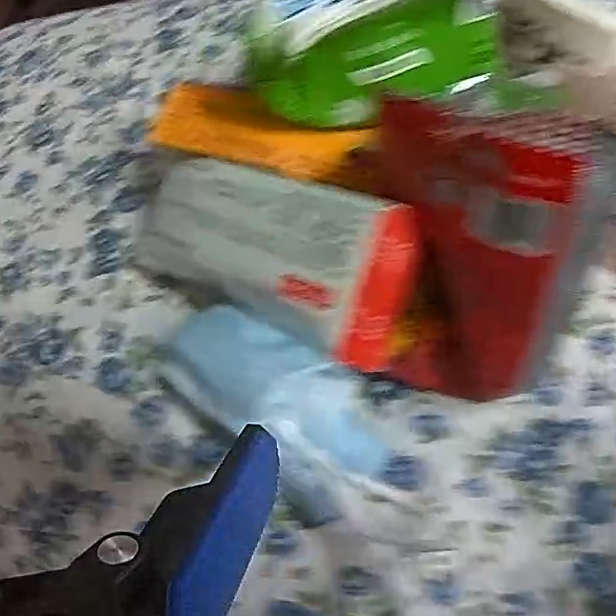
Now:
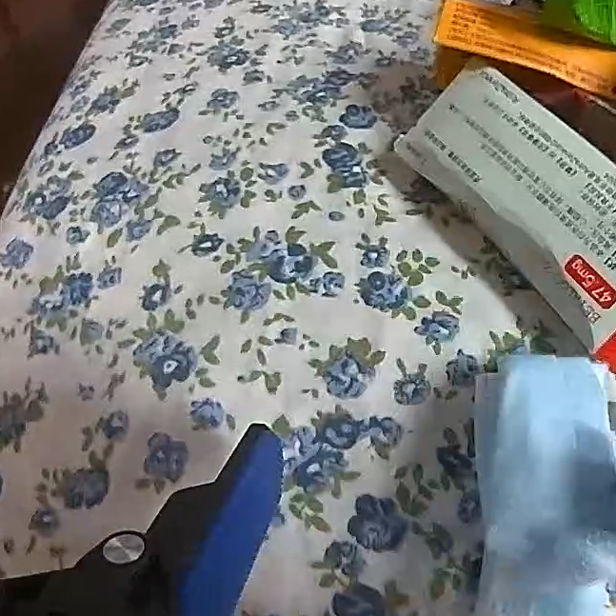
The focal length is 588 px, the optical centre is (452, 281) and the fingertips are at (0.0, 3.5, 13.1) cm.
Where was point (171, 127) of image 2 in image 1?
out of view
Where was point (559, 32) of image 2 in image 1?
[274, 118]
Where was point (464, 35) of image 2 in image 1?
[179, 129]
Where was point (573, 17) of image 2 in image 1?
[273, 108]
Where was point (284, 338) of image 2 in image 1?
[36, 414]
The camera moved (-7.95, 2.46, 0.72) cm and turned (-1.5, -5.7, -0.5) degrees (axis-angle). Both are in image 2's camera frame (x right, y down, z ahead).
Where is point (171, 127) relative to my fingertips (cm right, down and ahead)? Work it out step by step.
Same point in image 1: out of view, so can't triangulate
Depth by eye: about 22.5 cm
Right of the camera: about -12.0 cm
Down from the camera: about -6.6 cm
Offset = (right, down, depth) - fingertips = (-12.0, -6.6, 22.5) - (0.0, 3.5, 13.1) = (-12.0, -10.1, 9.4) cm
Between the fingers? no
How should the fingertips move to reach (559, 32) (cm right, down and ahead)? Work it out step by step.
Same point in image 1: (274, 118)
Lens distortion: too large to triangulate
Depth by eye: about 19.0 cm
Right of the camera: about 3.7 cm
Down from the camera: about -8.7 cm
Offset = (right, down, depth) - fingertips = (3.7, -8.7, 19.0) - (0.0, 3.5, 13.1) = (3.7, -12.2, 5.9) cm
Between the fingers? no
